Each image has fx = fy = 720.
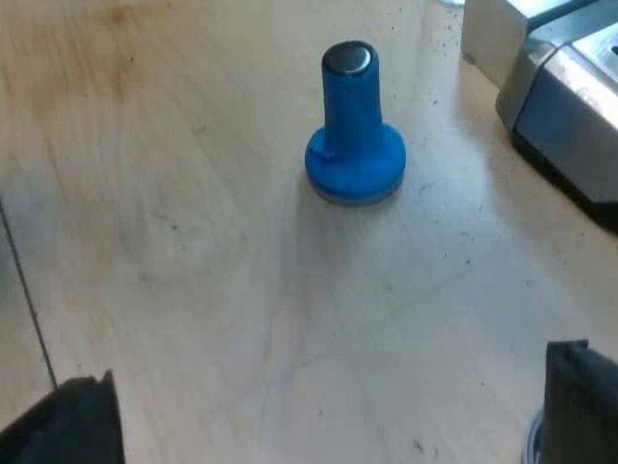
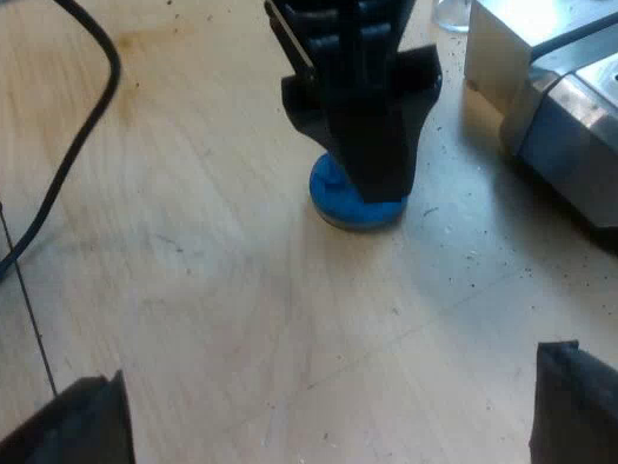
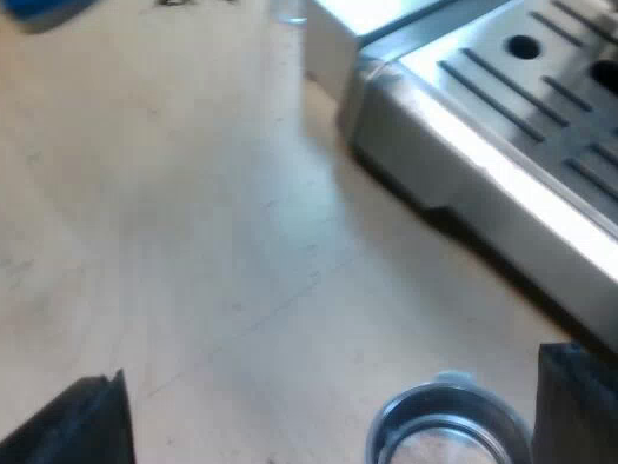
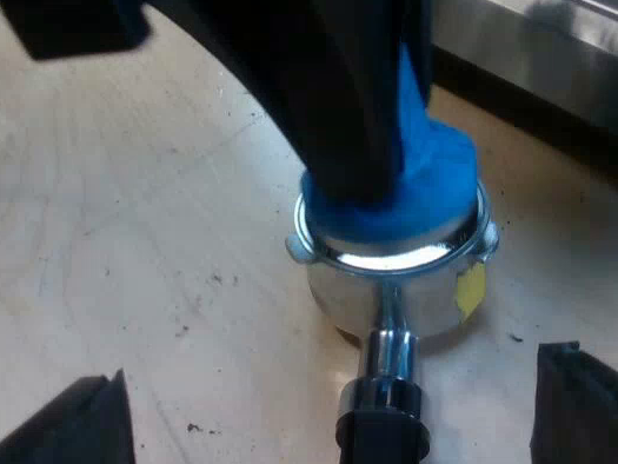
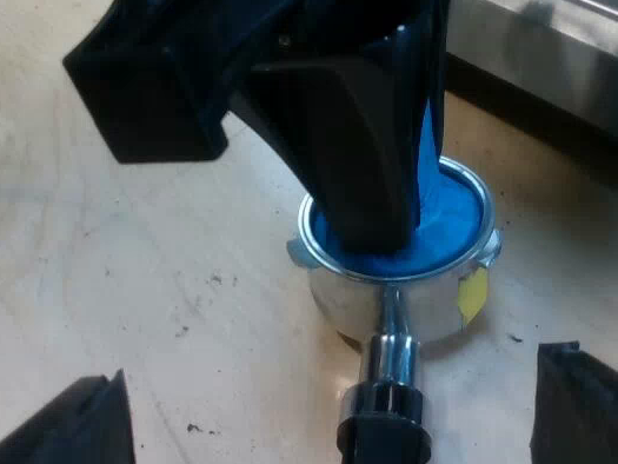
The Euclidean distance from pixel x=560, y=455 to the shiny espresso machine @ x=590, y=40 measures 183 mm.
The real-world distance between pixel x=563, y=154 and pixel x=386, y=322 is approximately 121 mm.
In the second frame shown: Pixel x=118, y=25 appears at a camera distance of 479 mm.
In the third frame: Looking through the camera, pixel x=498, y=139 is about 308 mm away.
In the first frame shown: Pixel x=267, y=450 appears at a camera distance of 282 mm.
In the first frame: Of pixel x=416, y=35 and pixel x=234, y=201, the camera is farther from pixel x=416, y=35.
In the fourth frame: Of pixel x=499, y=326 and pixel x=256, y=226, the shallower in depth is pixel x=499, y=326.
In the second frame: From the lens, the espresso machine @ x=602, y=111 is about 314 mm away.
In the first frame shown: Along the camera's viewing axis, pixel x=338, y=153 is 345 mm out.
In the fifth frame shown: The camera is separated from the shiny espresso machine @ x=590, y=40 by 246 mm.
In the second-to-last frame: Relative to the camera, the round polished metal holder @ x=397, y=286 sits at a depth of 200 mm.
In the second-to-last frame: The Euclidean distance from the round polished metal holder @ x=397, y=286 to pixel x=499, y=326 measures 53 mm.
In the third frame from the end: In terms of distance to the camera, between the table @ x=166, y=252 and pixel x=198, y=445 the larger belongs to the table @ x=166, y=252.
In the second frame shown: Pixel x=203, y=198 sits 377 mm from the camera.
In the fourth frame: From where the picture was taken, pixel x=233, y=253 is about 265 mm away.
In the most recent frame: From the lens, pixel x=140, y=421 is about 223 mm away.
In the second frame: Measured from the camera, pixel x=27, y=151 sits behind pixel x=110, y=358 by 89 mm.
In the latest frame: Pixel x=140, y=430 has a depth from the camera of 221 mm.
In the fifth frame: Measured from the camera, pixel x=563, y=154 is 283 mm away.
